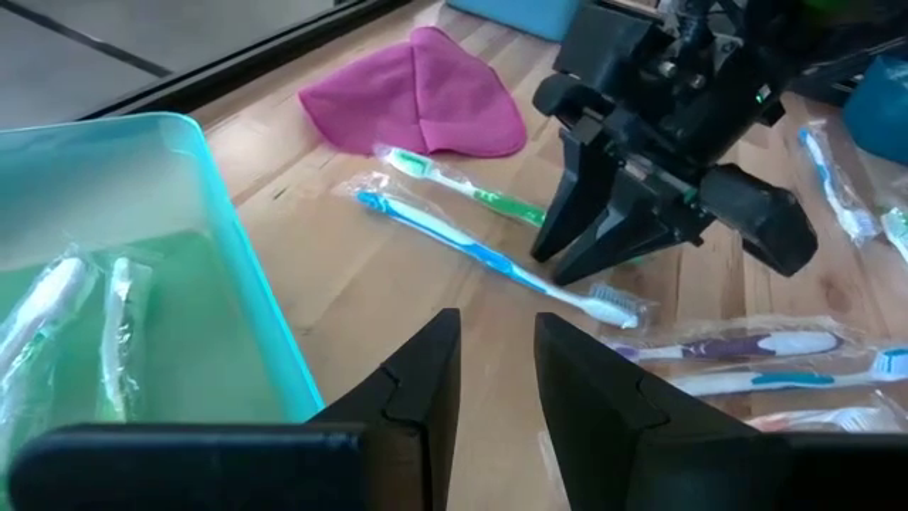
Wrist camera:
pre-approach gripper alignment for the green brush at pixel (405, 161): 4.8 centimeters to the left; 1.0 centimeters up.
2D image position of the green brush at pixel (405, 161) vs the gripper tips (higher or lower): Higher.
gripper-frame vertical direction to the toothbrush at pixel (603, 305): Down.
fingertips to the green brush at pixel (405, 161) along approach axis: 23.3 centimeters.
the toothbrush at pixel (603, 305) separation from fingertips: 17.8 centimeters.
